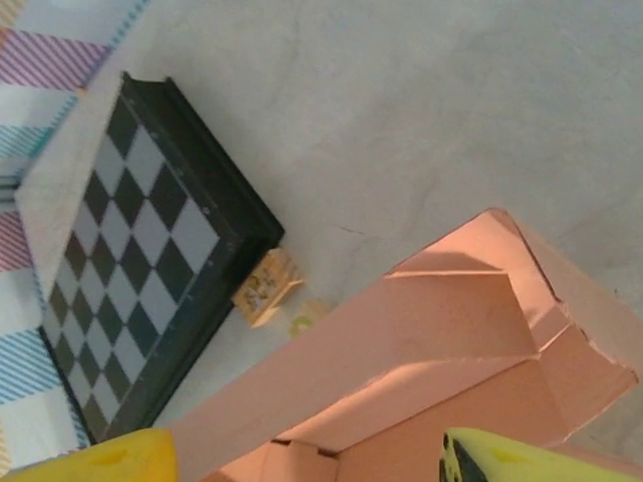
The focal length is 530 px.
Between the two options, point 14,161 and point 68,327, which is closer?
point 68,327

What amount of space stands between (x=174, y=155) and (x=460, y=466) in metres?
0.337

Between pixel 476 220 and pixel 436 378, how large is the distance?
10.0 cm

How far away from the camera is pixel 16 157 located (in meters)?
0.673

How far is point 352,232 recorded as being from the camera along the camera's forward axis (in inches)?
13.10

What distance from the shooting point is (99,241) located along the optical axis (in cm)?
46.8

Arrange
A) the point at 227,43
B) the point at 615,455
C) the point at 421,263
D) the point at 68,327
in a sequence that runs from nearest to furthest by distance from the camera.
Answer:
the point at 421,263 < the point at 615,455 < the point at 227,43 < the point at 68,327

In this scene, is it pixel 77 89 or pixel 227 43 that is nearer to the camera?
pixel 227 43

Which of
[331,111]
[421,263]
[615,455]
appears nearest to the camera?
[421,263]

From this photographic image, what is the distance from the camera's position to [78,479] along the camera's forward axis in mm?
69

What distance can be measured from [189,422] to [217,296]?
15.4 cm

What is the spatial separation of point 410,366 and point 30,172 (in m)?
0.650

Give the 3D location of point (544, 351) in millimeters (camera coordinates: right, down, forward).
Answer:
(99, 49, 235)

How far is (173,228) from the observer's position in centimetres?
39.0

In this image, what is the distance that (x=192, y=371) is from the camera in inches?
18.55

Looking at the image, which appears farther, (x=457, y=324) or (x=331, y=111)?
(x=331, y=111)

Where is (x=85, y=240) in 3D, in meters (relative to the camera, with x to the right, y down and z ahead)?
(-0.224, -0.001, 0.488)

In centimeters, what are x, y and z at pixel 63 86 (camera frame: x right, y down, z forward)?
(-27.6, -16.6, 55.4)

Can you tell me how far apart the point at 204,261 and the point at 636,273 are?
0.850 ft

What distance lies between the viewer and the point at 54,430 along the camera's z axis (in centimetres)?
68.8

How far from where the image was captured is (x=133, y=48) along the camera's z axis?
46.8 cm

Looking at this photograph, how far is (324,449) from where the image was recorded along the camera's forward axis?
28.9cm

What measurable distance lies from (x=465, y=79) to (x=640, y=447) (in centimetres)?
19.4
